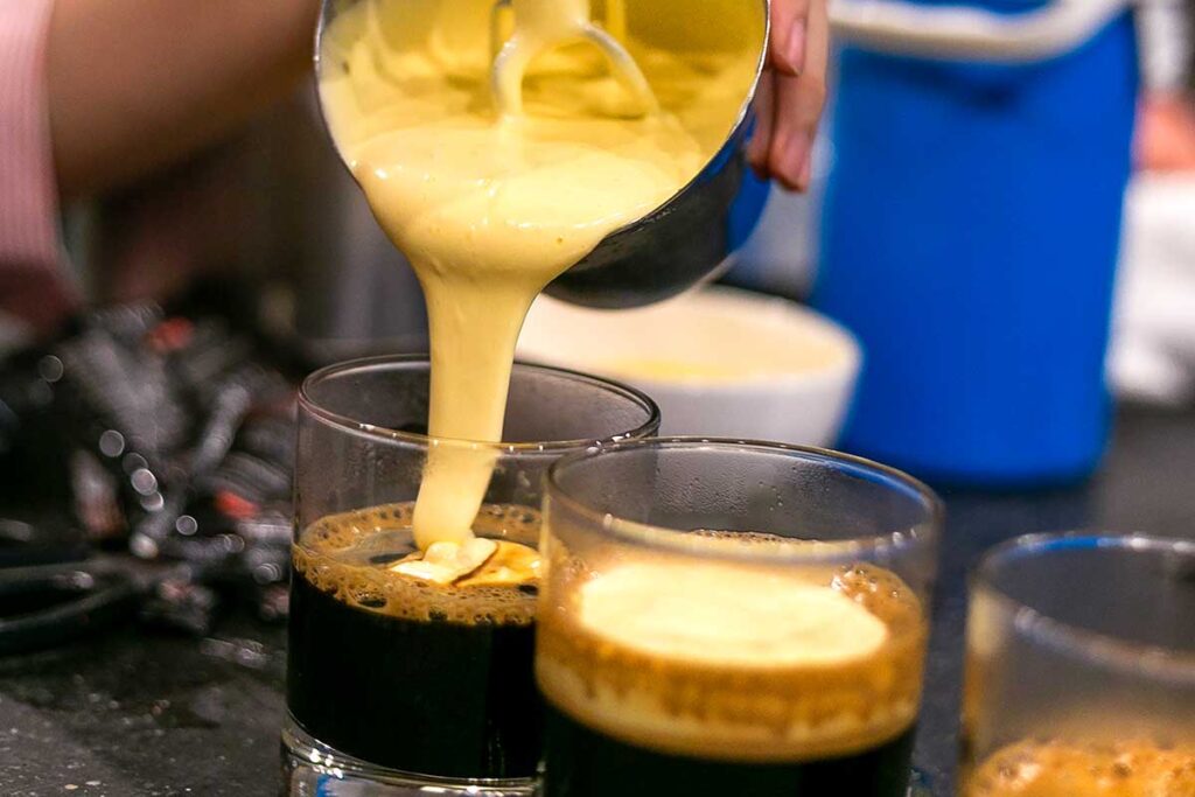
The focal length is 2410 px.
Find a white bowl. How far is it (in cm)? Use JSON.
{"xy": [712, 362], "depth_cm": 91.8}
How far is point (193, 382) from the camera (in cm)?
84.1
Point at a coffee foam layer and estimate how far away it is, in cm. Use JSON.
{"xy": [731, 655], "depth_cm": 48.5}
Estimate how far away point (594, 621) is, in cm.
50.2
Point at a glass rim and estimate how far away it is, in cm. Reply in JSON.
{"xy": [741, 551], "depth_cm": 48.1}
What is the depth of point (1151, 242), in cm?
112.2
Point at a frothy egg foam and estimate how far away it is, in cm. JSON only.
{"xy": [728, 615], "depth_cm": 49.5}
